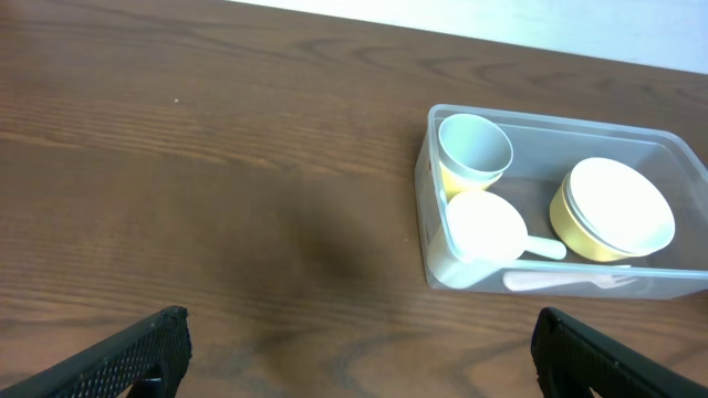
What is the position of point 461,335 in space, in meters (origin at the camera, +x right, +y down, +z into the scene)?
(0.103, 0.133, 0.351)

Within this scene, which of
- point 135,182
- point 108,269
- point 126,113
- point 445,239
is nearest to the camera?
point 445,239

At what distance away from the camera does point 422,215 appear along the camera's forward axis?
0.393 meters

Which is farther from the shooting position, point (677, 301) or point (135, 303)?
point (677, 301)

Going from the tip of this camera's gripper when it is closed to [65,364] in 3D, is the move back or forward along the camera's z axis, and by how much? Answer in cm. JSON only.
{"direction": "back", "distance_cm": 3.1}

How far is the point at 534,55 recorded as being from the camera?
0.653 m

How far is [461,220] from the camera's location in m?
0.310

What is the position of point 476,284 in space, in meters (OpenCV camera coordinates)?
(0.116, 0.082, 0.348)

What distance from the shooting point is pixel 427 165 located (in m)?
0.377

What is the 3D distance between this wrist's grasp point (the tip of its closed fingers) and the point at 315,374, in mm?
250

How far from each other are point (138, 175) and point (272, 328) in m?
0.229

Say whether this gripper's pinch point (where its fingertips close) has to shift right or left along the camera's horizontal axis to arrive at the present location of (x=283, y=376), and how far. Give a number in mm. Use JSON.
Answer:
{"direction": "left", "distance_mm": 62}

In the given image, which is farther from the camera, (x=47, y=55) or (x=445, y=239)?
(x=47, y=55)

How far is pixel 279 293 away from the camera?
1.136 ft

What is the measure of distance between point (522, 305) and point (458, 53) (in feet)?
1.428

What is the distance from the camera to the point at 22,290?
12.32 inches

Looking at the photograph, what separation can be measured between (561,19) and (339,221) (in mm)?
549

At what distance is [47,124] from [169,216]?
0.199 metres

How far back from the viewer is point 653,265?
1.391 ft

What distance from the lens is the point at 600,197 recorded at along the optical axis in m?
0.390

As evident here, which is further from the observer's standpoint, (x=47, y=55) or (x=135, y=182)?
(x=47, y=55)

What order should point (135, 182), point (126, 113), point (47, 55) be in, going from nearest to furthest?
1. point (135, 182)
2. point (126, 113)
3. point (47, 55)

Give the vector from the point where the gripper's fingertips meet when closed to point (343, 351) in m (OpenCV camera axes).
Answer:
(-0.011, 0.104, 0.231)

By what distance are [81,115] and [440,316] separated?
18.64 inches

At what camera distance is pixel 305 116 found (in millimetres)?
480

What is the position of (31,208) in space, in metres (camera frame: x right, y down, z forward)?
(-0.324, 0.009, 0.355)

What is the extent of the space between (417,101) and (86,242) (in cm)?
44.0
